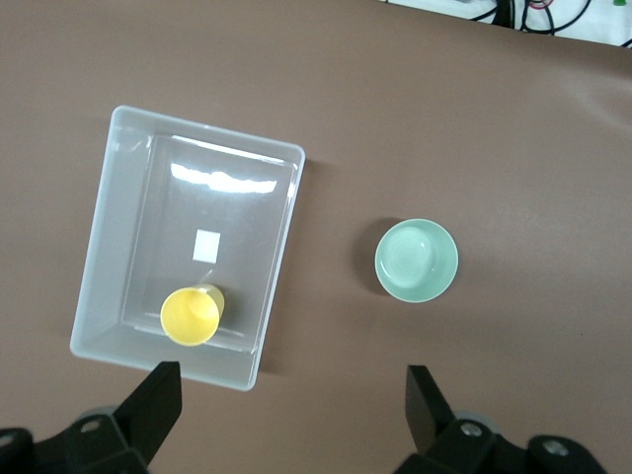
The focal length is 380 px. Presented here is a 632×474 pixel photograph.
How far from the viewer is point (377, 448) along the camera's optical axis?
60.6 centimetres

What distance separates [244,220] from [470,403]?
0.457 m

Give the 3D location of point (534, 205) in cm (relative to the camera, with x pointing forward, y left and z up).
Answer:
(58.7, -33.3, 5.4)

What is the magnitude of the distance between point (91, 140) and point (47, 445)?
0.563m

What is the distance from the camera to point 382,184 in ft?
1.894

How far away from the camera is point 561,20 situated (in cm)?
56.9

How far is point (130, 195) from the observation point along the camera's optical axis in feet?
1.775

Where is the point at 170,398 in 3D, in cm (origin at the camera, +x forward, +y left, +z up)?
(14.0, 5.5, -5.8)

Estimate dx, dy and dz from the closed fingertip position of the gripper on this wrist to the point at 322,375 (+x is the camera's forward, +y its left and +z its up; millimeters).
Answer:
(431, -15, -147)

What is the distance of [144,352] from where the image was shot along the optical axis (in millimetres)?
518

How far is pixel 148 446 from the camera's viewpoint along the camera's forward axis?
0.405ft

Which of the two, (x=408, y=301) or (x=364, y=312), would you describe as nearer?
(x=408, y=301)

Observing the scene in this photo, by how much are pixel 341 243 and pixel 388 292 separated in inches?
4.01

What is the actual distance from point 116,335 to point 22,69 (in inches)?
16.00

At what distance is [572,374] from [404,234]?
1.171 ft

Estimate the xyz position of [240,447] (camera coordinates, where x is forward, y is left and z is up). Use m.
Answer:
(0.600, 0.124, -0.326)

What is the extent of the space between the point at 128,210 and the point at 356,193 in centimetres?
33.2

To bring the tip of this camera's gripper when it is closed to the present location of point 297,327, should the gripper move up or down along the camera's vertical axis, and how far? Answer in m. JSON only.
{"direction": "down", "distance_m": 0.070}

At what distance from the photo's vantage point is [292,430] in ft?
1.970

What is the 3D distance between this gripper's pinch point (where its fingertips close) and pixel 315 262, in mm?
419

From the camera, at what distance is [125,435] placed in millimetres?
110

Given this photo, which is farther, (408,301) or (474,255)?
(474,255)

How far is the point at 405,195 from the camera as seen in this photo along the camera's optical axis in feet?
1.901

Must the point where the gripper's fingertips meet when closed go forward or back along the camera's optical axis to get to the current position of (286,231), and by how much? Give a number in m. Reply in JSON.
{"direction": "forward", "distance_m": 0.318}
